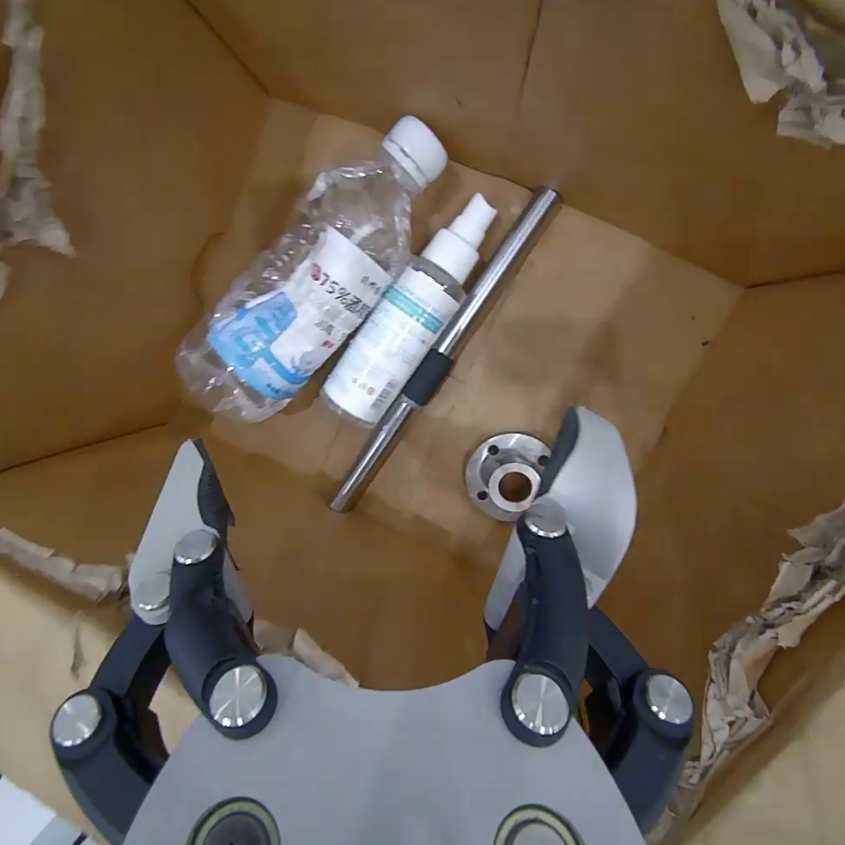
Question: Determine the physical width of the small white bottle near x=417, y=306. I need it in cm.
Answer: 3.8 centimeters

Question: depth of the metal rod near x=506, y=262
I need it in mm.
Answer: 236 millimeters

